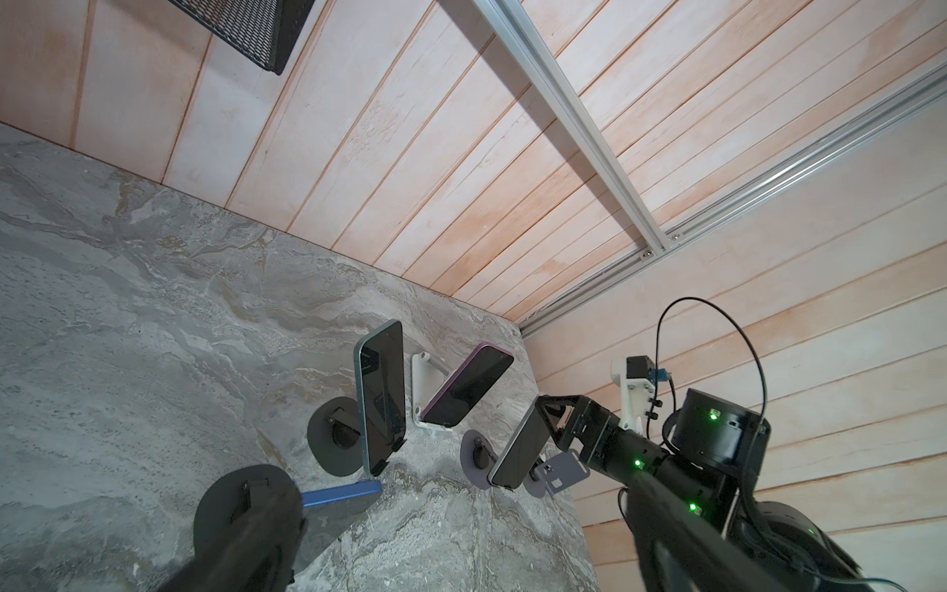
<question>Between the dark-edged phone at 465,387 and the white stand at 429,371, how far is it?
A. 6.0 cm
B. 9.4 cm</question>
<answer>B. 9.4 cm</answer>
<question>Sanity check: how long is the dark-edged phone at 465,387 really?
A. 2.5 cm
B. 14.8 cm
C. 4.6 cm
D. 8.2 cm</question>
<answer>B. 14.8 cm</answer>
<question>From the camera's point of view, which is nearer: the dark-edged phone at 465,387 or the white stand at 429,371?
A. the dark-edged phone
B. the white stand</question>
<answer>A. the dark-edged phone</answer>
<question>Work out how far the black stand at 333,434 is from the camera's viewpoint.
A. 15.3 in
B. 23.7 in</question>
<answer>A. 15.3 in</answer>
